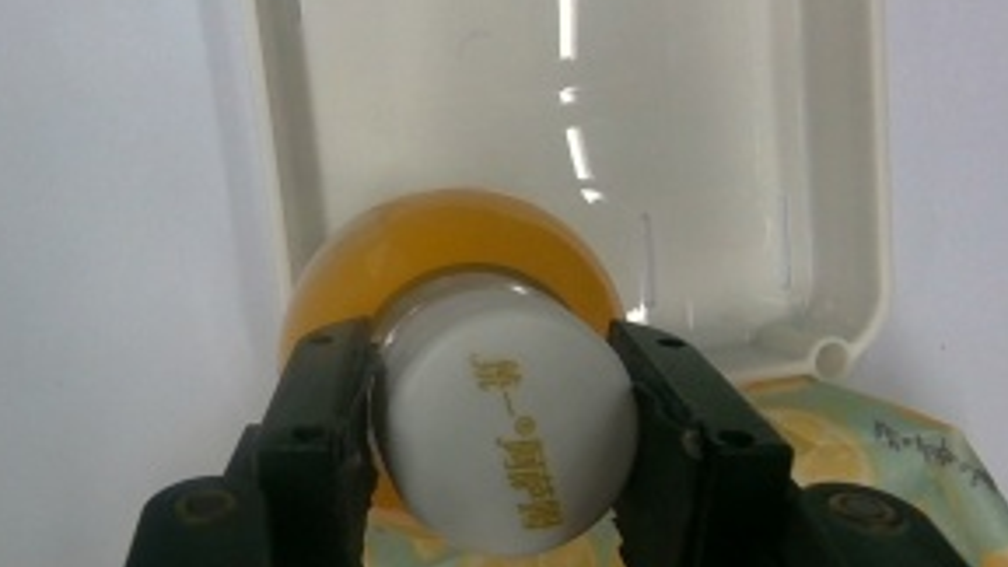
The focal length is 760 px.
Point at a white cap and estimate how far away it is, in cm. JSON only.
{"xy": [509, 435], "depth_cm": 9.0}
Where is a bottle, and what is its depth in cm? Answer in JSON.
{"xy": [523, 334], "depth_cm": 8.9}
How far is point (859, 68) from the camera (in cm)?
25.5
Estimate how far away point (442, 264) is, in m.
0.13
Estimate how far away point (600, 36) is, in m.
0.27
